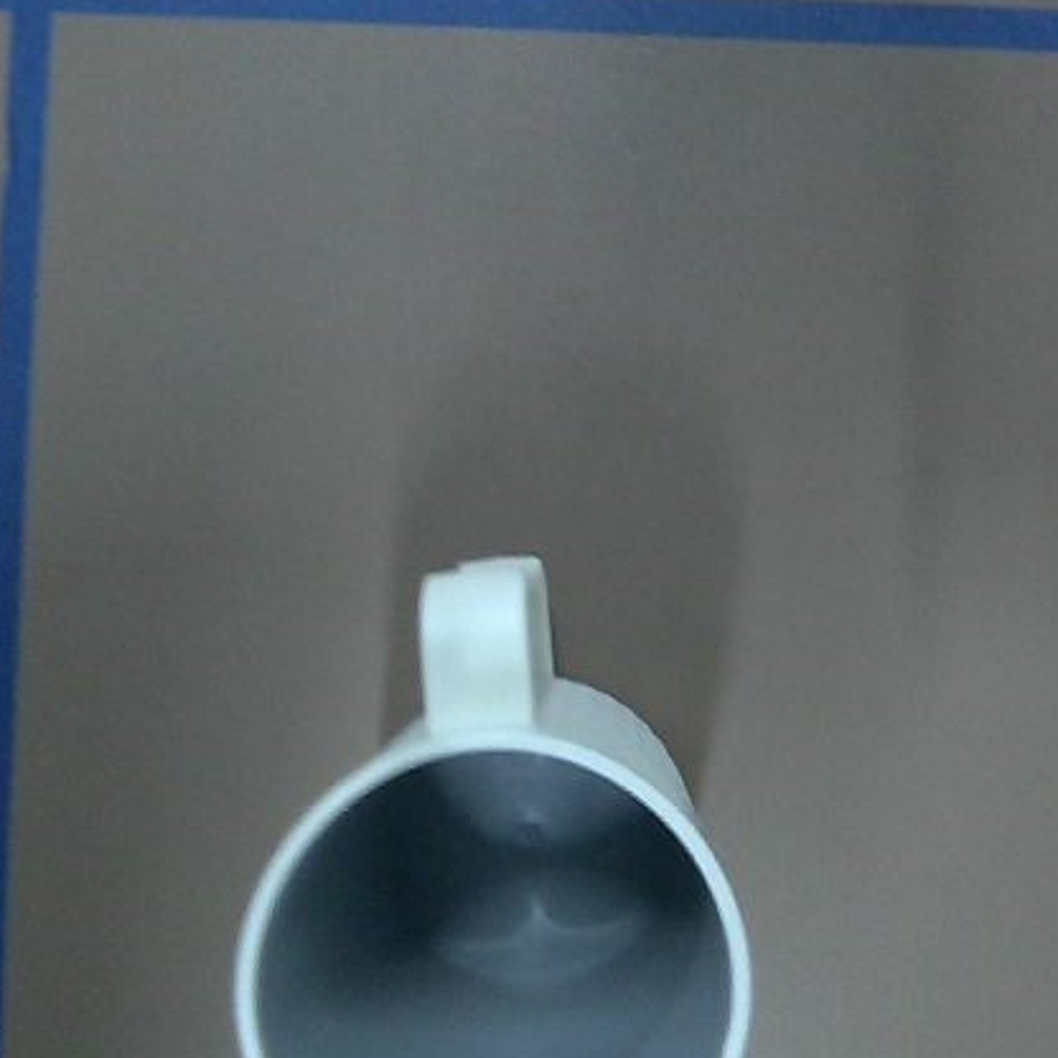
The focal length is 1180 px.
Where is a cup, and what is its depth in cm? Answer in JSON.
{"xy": [494, 960], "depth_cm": 28.7}
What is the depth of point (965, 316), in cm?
28.8
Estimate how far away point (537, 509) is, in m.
0.29
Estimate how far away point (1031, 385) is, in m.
0.29
